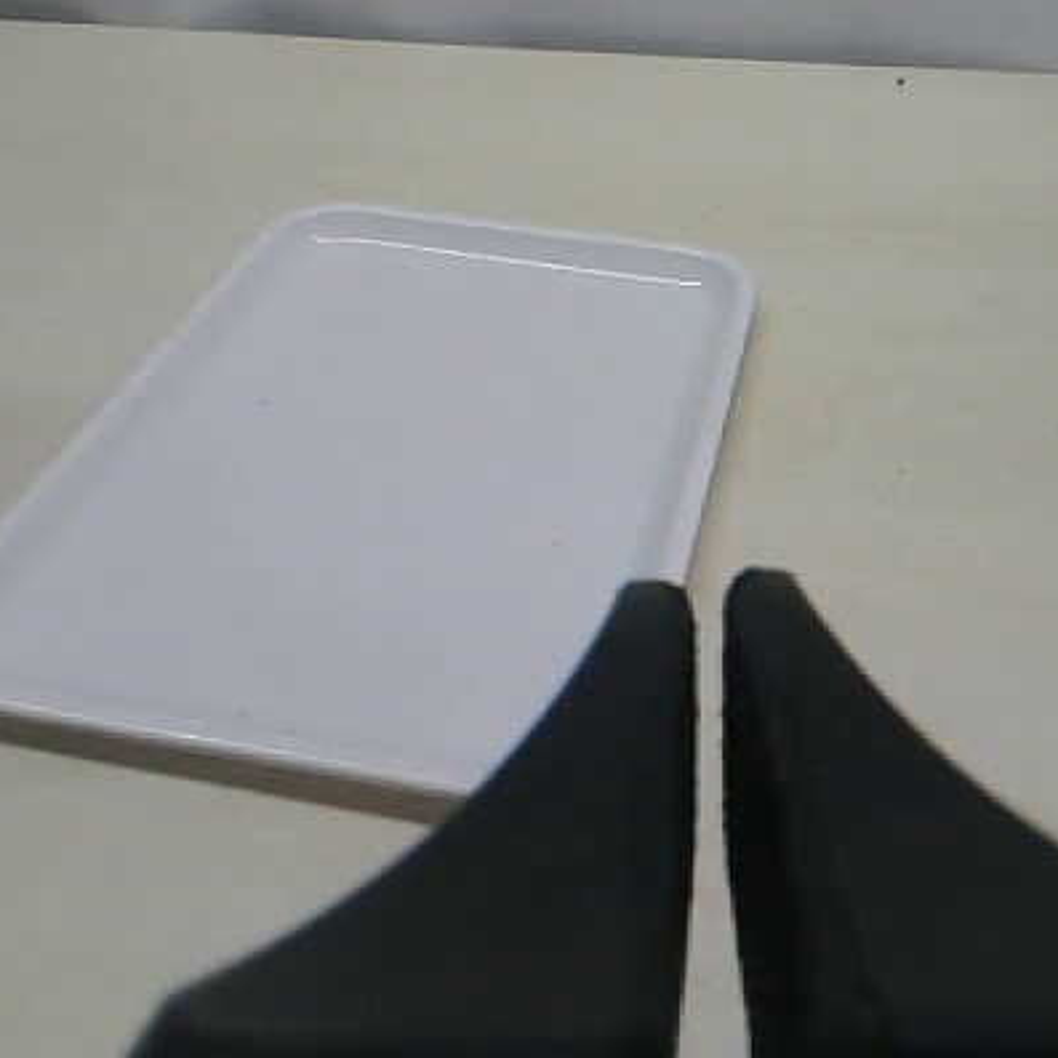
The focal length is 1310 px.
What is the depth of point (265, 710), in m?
0.342
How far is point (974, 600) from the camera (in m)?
0.375
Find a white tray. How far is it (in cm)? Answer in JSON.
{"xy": [347, 526], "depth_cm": 39.7}
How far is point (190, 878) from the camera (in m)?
0.303
